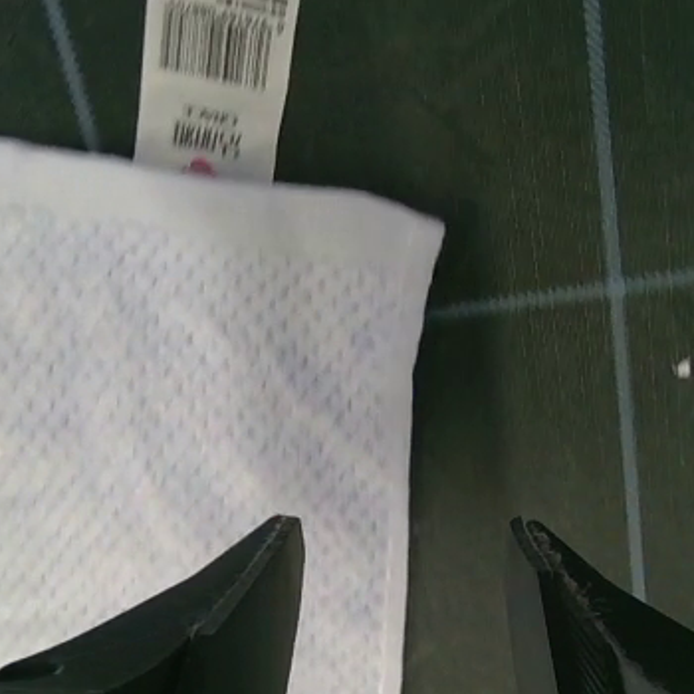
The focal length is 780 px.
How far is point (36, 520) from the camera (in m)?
0.20
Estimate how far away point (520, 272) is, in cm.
16.3
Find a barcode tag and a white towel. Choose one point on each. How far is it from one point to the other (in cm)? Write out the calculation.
Barcode tag: at (217, 30), depth ≈ 15.2 cm
White towel: at (66, 367), depth ≈ 18.1 cm
Offset in the image plane ≈ 7.6 cm
Depth offset = 18.1 - 15.2 = 2.9 cm
Distance = sqrt(offset in the image plane^2 + depth offset^2) = sqrt(7.6^2 + 2.9^2) = 8.1 cm
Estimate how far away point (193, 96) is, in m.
0.16
